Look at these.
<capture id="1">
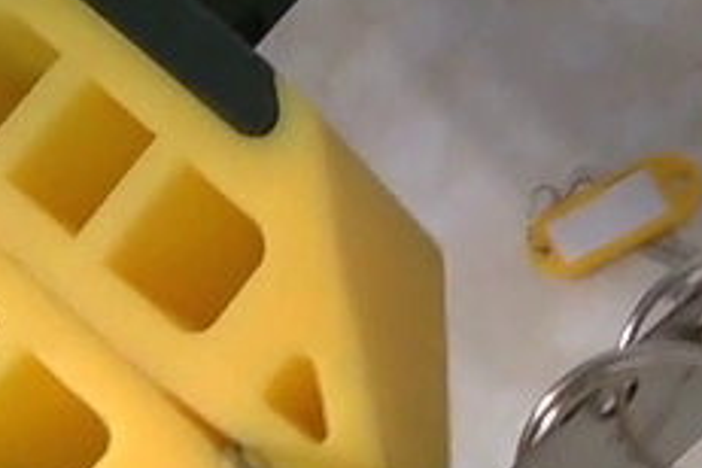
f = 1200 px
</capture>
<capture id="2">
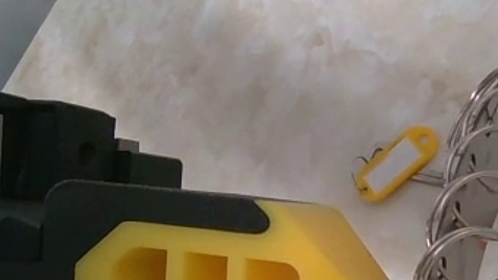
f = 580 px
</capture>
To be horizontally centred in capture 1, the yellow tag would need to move left.
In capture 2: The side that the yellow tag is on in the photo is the right.
